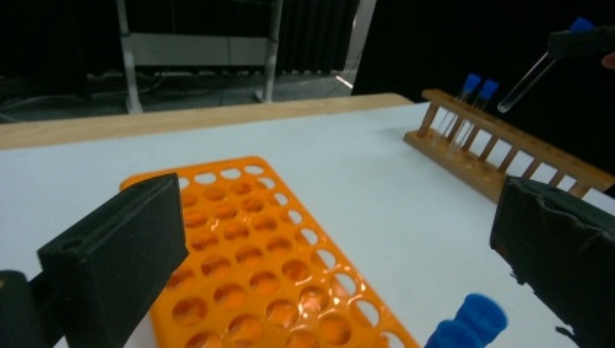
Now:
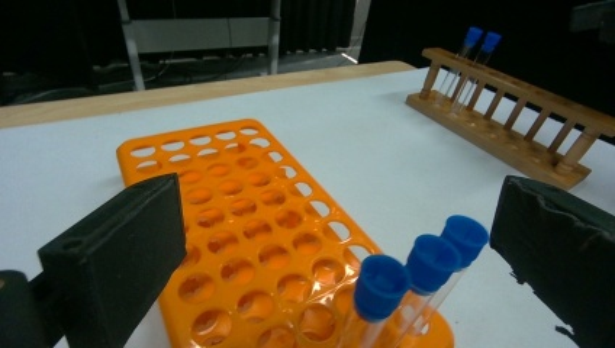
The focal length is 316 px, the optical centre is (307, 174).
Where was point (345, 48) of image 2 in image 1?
[340, 71]
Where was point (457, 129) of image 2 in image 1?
[453, 170]
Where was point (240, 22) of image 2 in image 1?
[238, 41]
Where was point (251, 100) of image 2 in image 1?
[252, 130]
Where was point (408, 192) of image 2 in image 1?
[407, 235]
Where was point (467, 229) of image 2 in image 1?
[484, 311]
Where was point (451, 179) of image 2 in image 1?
[449, 222]
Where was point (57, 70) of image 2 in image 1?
[50, 77]
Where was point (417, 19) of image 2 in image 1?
[412, 51]
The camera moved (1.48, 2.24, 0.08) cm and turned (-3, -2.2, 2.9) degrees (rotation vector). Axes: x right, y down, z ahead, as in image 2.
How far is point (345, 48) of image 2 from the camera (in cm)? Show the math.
Same point in image 1: (340, 71)
Lens distortion: small
With the camera's turn undone = (340, 71) rotated by (3, 2.2, -2.9) degrees = (347, 50)
Parallax in x = 347 - 345 = 2 px, too small to triangulate
Depth by eye ≈ 272.8 cm
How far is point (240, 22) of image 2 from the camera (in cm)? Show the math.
Same point in image 1: (238, 41)
Lens distortion: small
With the camera's turn undone = (238, 41) rotated by (3, 2.2, -2.9) degrees = (242, 26)
Parallax in y = 26 - 22 = 4 px, too small to triangulate
Depth by eye ≈ 170.9 cm
